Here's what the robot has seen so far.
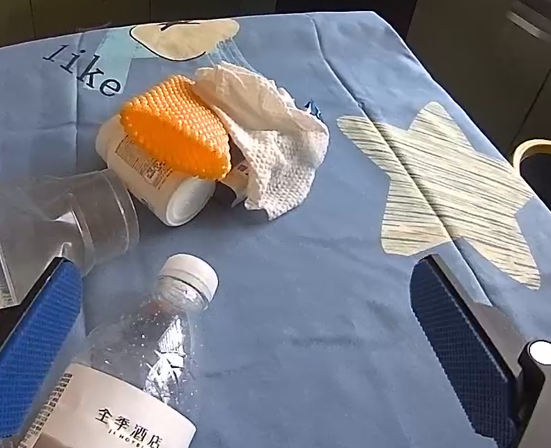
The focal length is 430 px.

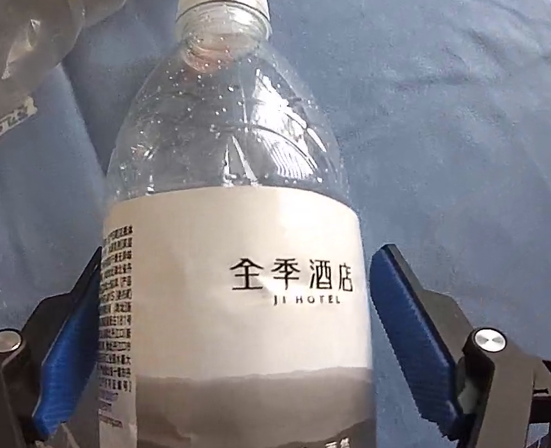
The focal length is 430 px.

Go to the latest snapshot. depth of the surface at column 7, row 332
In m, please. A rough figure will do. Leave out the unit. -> 0.07
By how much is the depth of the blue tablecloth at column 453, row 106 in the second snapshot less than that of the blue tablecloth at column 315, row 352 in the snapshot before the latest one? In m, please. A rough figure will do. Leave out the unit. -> 0.08
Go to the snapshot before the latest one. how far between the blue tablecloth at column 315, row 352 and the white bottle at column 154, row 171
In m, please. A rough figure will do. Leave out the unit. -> 0.14
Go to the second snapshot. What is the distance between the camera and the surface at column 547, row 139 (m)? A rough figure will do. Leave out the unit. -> 0.16
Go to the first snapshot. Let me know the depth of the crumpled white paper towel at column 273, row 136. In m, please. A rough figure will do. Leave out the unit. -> 0.30
